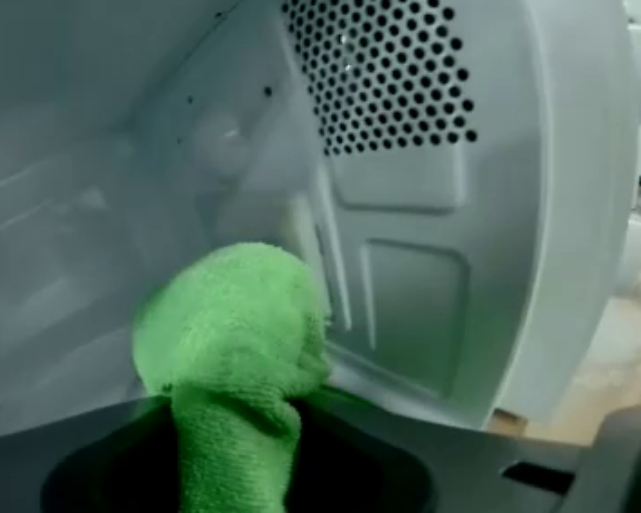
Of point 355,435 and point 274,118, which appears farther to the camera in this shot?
point 274,118

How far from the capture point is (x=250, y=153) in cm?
11.7

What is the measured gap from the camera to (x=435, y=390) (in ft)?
0.37

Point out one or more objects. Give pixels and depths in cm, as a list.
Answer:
- green cloth (234, 387): 6.6 cm

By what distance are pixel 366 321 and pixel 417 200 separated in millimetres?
60

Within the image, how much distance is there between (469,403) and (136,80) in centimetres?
22.3

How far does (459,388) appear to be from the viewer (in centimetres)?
10.3

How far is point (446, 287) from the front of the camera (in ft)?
0.29

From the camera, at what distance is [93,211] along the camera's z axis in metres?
0.17

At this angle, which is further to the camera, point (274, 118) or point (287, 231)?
point (287, 231)

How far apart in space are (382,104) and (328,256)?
63 mm

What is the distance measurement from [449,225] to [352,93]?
4.7 centimetres

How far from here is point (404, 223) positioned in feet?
0.29

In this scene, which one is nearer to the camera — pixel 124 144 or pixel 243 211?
pixel 243 211

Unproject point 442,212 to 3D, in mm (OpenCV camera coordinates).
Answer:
(35, -12, 79)

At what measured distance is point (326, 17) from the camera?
66 mm

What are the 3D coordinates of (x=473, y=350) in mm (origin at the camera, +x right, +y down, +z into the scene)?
(53, 31, 92)

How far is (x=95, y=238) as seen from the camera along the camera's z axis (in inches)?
6.95
